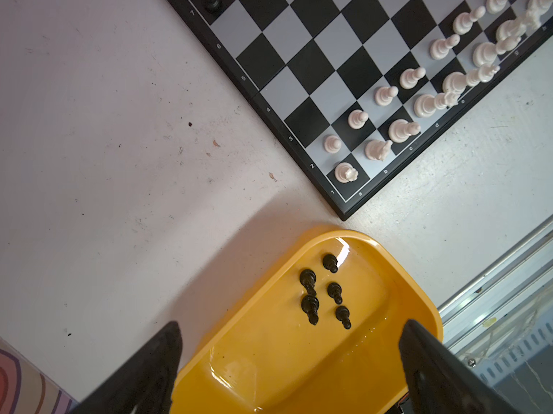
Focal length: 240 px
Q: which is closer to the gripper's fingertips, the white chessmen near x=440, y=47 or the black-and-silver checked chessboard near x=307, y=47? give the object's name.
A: the black-and-silver checked chessboard
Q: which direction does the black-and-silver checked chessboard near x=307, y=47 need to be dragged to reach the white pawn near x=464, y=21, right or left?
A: right
